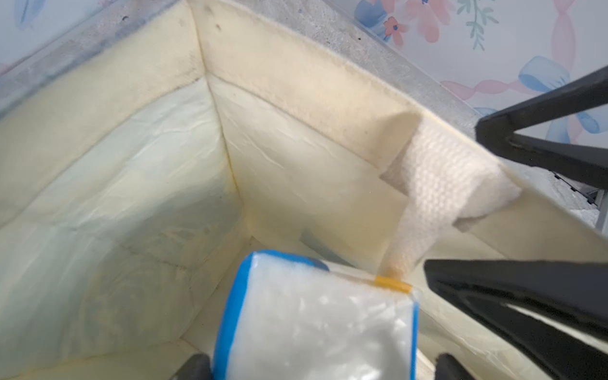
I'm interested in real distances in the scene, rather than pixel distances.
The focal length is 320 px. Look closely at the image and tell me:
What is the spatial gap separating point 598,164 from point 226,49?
0.16 metres

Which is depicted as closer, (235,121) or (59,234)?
(59,234)

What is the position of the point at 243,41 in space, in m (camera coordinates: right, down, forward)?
(-0.022, -0.052, 0.121)

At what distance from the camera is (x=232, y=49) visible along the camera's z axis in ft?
0.41

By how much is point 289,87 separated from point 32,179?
0.09m

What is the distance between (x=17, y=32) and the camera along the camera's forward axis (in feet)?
1.32

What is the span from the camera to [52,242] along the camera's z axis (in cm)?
11.7

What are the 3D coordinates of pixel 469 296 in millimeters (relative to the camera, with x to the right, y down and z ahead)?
(54, 32, 103)

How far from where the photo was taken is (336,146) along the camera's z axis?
138 millimetres

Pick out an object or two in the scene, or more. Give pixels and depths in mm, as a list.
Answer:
- woven cream handle [433, 179]: 104 mm

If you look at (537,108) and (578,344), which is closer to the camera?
(578,344)

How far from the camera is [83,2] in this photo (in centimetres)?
43.9

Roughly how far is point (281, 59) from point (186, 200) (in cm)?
9.7

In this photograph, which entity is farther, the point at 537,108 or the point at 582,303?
the point at 537,108

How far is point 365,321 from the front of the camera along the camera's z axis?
101mm

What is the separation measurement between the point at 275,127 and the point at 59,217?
85 millimetres

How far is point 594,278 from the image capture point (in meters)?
0.08

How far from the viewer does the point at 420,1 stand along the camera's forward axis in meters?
0.47
